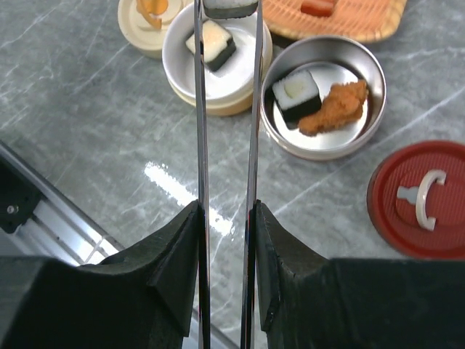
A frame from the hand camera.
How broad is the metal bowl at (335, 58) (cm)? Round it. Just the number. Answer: 11
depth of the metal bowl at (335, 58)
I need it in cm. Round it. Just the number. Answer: 29
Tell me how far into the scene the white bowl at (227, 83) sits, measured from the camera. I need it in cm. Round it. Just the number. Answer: 32
